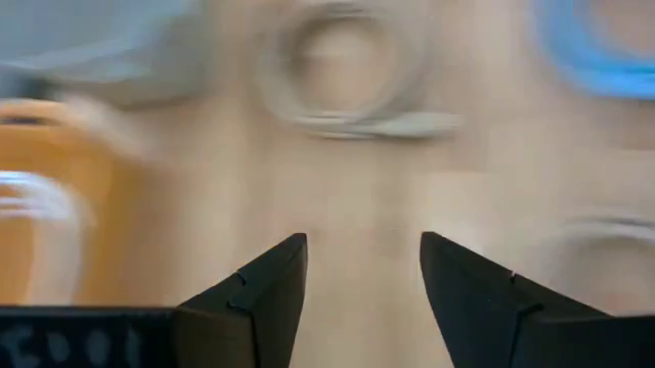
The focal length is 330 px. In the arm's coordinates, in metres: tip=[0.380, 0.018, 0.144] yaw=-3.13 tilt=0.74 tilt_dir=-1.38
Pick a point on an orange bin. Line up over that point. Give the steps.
Orange bin: at (51, 151)
Going straight down, the gripper lands at: (377, 285)
Offset right in the picture ≈ -0.293 m
Offset up in the picture ≈ 0.121 m
Picture right, in the arm's axes = (cos(yaw), sin(yaw)) = (cos(-3.13), sin(-3.13)) = (-1.000, -0.012)
Picture up, in the arm's axes = (-sin(yaw), cos(yaw)) = (0.012, -1.000)
Move = offset right × picture right + offset up × picture up = -0.293 × (-1.000, -0.012) + 0.121 × (0.012, -1.000) = (0.294, -0.117) m
Target = tip + move = (0.380, 0.018) + (0.294, -0.117) = (0.674, -0.099) m
Distance to move = √(0.294² + (-0.117)²) = 0.316 m
Lined up to begin with (within 0.02 m)? 0.316 ≥ 0.02, so no
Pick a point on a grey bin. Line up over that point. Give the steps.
Grey bin: at (119, 49)
Going straight down, the gripper lands at: (377, 285)
Offset right in the picture ≈ -0.185 m
Offset up in the picture ≈ 0.171 m
Picture right, in the arm's axes = (cos(yaw), sin(yaw)) = (cos(-3.13), sin(-3.13)) = (-1.000, -0.012)
Picture up, in the arm's axes = (-sin(yaw), cos(yaw)) = (0.012, -1.000)
Move = offset right × picture right + offset up × picture up = -0.185 × (-1.000, -0.012) + 0.171 × (0.012, -1.000) = (0.187, -0.169) m
Target = tip + move = (0.380, 0.018) + (0.187, -0.169) = (0.567, -0.151) m
Distance to move = √(0.187² + (-0.169)²) = 0.252 m
Lined up to begin with (within 0.02 m)? 0.252 ≥ 0.02, so no
